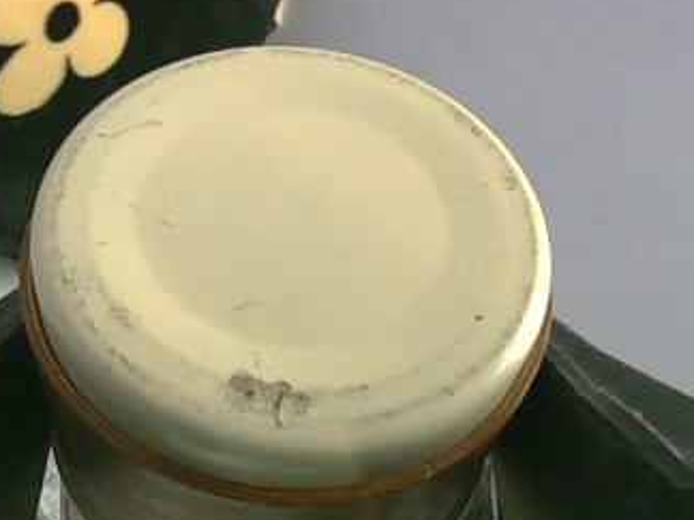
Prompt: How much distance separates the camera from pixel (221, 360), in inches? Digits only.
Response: 3.4

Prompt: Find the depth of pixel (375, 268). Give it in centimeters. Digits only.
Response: 9.8

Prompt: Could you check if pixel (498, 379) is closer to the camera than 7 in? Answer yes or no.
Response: yes

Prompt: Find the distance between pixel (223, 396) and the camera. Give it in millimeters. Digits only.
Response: 85

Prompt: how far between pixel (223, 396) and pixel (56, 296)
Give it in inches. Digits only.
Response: 0.9

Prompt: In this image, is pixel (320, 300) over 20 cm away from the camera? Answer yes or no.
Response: no

